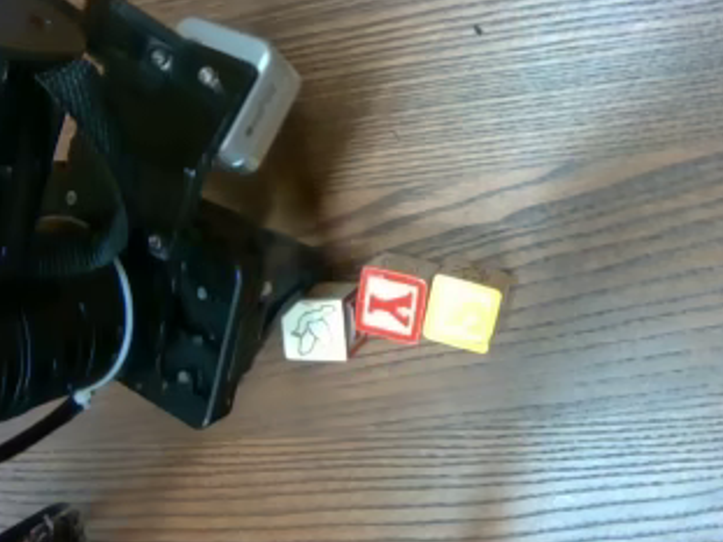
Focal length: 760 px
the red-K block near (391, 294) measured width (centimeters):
2.9
